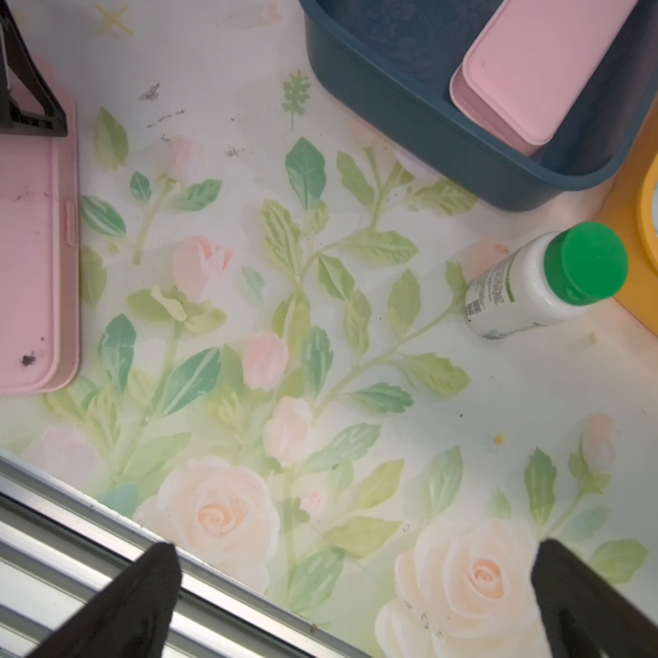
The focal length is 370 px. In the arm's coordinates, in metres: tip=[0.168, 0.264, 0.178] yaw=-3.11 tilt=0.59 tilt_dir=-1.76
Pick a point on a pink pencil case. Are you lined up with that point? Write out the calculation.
Pink pencil case: pixel (537, 51)
Spot straight below the gripper: (322, 446)
Error right in the image ≈ 0.160 m
Error up in the image ≈ 0.282 m
Image right, in the arm's axes = (cos(yaw), sin(yaw)) = (cos(-3.11), sin(-3.11)) = (-1.000, -0.032)
Image up, in the arm's axes = (-sin(yaw), cos(yaw)) = (0.032, -1.000)
Move = error right * image right + error up * image up = 0.160 * (-1.000, -0.032) + 0.282 * (0.032, -1.000) = (-0.151, -0.287) m
Target = tip + move = (0.168, 0.264) + (-0.151, -0.287) = (0.017, -0.023) m
Length of the move = sqrt((-0.151)^2 + (-0.287)^2) = 0.324 m
Lined up (within 0.02 m)? 0.324 >= 0.02, so no
